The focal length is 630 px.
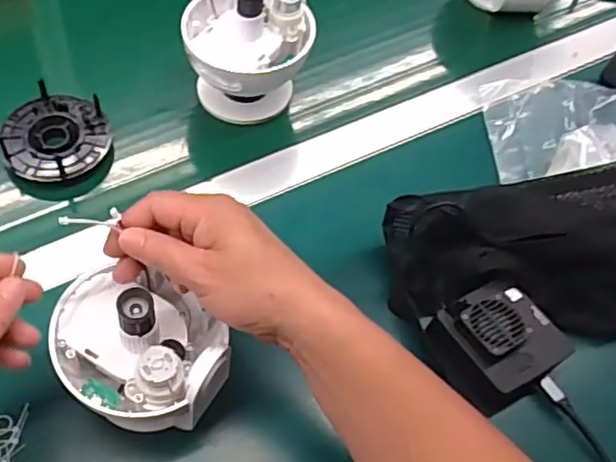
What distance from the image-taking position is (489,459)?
0.352 m

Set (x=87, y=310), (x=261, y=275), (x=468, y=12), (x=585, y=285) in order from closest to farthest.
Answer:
(x=261, y=275) → (x=87, y=310) → (x=585, y=285) → (x=468, y=12)

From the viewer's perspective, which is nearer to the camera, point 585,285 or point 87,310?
point 87,310

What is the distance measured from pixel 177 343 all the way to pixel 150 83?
650mm

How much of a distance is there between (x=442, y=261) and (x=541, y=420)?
0.139 m

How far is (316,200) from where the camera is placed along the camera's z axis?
581 millimetres

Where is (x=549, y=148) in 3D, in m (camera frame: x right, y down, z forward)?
(0.209, -0.069, 0.623)

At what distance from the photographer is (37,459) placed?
1.345 ft

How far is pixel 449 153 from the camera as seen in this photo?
0.601 metres

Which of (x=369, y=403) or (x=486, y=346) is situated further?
(x=486, y=346)

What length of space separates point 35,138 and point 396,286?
346 millimetres

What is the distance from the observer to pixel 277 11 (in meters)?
0.575

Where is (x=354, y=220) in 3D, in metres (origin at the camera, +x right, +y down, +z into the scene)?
(0.037, -0.007, 0.567)

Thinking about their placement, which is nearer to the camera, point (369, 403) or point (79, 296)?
point (369, 403)

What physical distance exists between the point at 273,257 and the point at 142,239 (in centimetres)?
8.3

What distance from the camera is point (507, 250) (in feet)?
1.659

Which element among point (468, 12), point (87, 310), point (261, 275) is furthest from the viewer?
point (468, 12)

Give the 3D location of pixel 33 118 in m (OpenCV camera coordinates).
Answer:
(-0.255, -0.104, 0.563)

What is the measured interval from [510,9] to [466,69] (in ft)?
0.231

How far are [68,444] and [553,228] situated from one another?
1.295 ft

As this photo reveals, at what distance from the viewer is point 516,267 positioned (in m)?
0.508

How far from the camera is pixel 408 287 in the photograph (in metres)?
0.509

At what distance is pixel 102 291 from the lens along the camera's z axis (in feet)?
1.371
